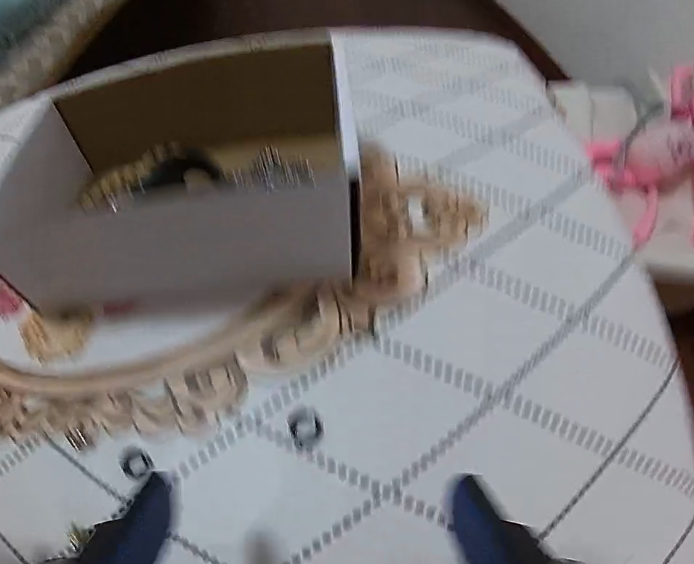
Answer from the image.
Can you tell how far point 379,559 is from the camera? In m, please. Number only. 0.142
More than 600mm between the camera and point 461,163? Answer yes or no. No
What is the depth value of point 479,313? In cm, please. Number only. 20.1
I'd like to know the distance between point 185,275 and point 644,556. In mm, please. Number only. 242
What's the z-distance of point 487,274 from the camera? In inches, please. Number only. 8.4
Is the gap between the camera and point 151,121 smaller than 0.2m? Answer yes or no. No
